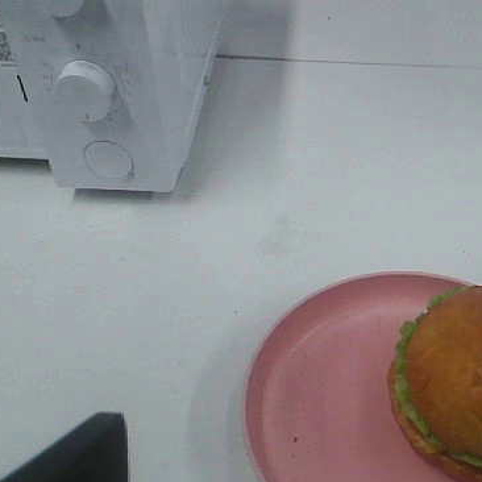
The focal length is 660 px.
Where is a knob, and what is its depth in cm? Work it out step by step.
Pixel: (86, 88)
Edge pixels: (73, 116), (98, 65)
Size in the image = √((98 − 73)² + (116 − 65)²) = 57 px
Real size ≈ 3.9 cm
Depth = focal length × real size / size in the image = 660 × 3.9 / 57 = 45.2 cm
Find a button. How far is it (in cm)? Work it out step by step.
Pixel: (107, 158)
Edge pixels: (84, 160), (132, 160)
Size in the image = 132 − 84 = 48 px
Real size ≈ 3.6 cm
Depth = focal length × real size / size in the image = 660 × 3.6 / 48 = 49.5 cm
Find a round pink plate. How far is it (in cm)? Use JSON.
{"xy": [337, 468], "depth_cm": 37.0}
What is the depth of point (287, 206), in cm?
53.3
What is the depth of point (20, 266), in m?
0.480
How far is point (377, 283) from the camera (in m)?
0.442
